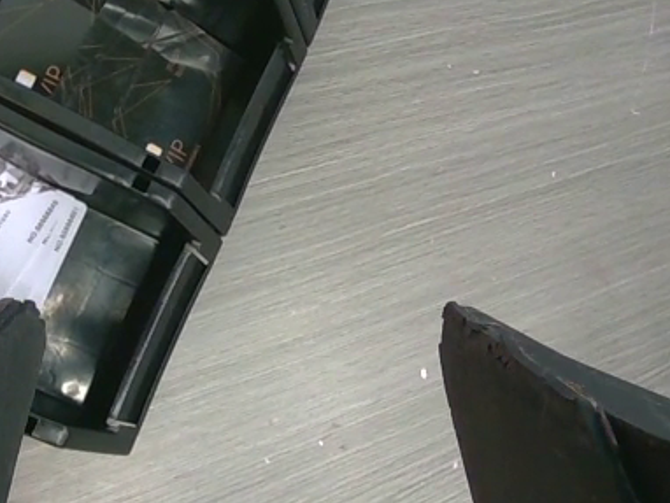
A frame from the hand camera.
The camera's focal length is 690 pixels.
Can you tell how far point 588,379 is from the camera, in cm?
10.1
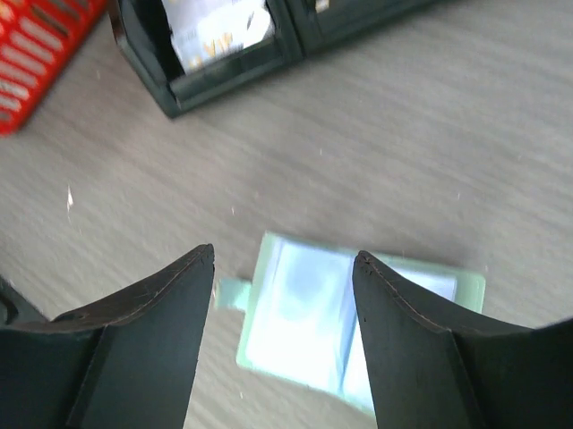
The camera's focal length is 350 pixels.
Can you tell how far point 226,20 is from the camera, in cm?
29.1
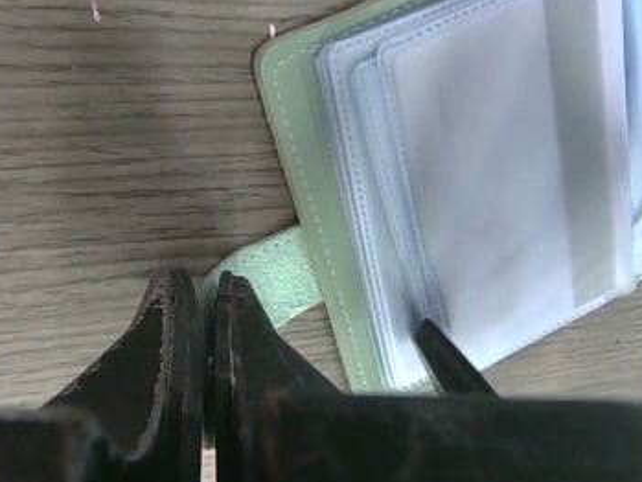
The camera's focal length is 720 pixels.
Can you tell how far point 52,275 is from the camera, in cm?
14.0
